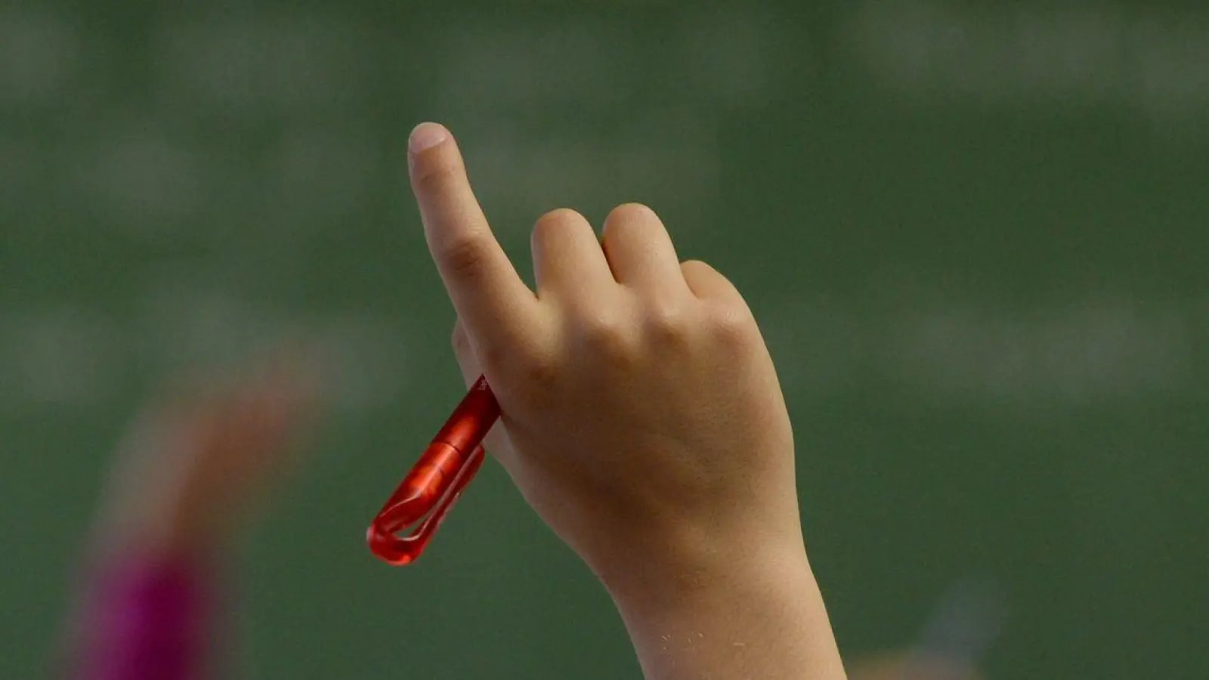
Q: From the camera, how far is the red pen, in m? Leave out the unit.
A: 0.626
